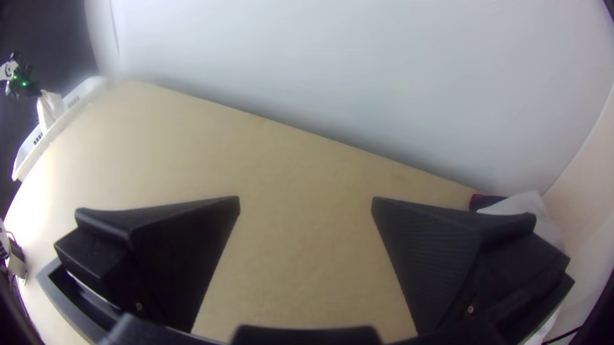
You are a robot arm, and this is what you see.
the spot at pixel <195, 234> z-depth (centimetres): 6.7
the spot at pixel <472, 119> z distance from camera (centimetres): 39.6
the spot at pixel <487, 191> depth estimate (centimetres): 49.3
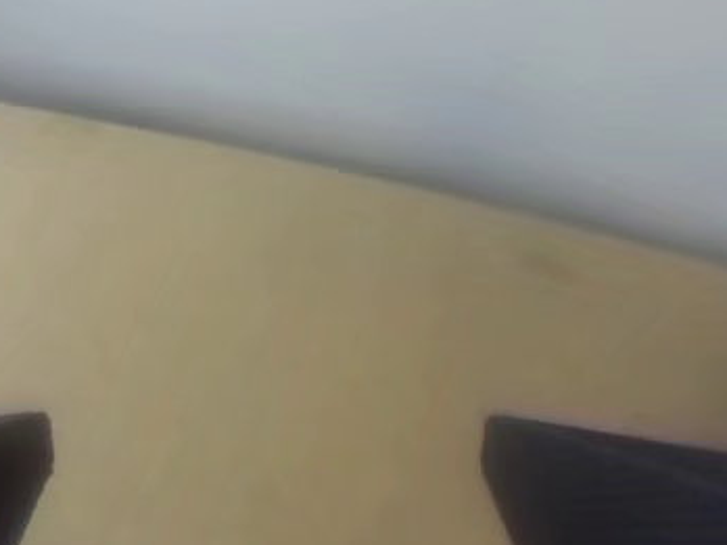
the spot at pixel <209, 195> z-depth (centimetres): 41.2
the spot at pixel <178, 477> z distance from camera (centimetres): 28.3
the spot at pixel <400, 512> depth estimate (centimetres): 28.8
